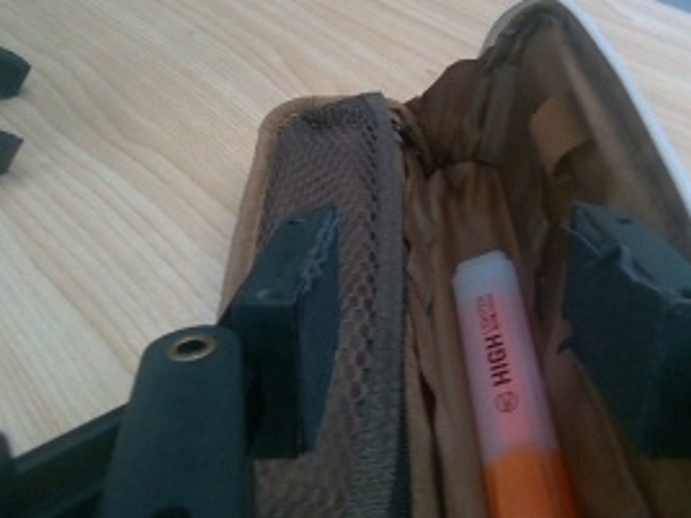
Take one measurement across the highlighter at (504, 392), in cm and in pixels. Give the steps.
True span ≈ 2.4 cm
Edges: (473, 400), (543, 384)
Span in the image = √((543 − 473)² + (400 − 384)²) = 72 px
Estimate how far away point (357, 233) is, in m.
0.180
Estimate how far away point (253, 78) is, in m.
0.341
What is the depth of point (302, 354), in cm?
7.7
